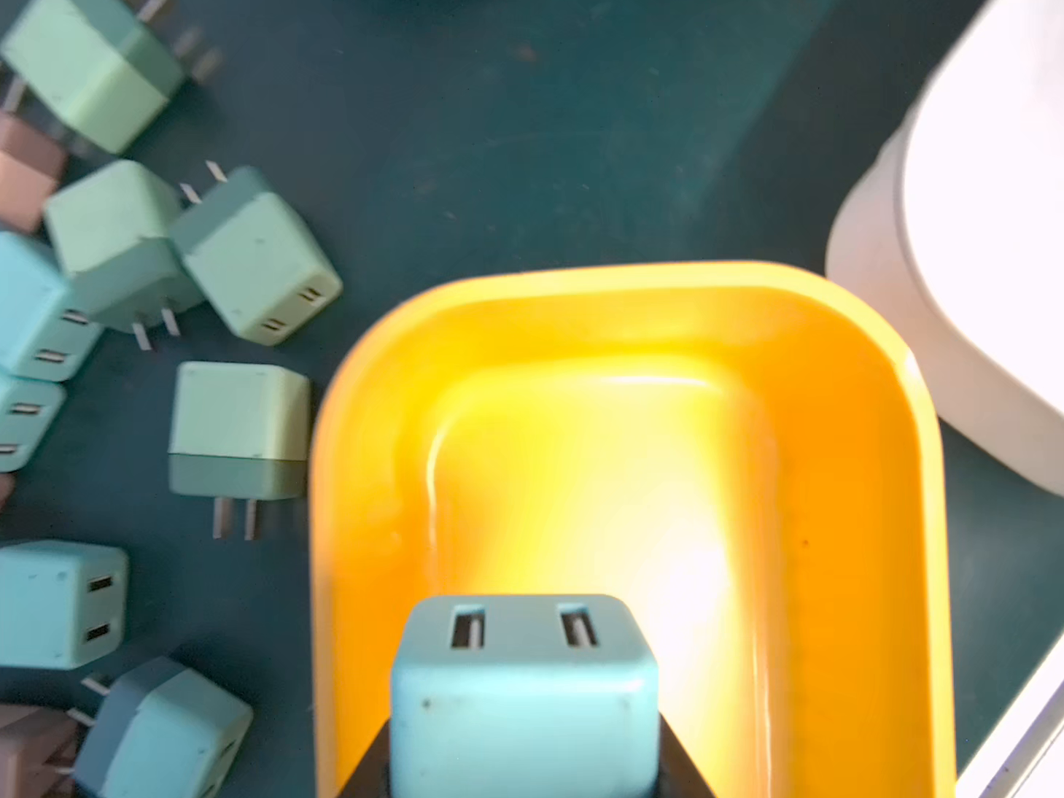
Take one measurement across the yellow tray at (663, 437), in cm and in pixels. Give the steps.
Actual span ≈ 16.1 cm
Edge pixels: (311, 559), (946, 551)
Span in the image = √((946 - 311)² + (559 - 551)²) = 635 px
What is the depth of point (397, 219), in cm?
19.4
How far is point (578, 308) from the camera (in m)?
0.138
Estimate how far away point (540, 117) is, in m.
0.190
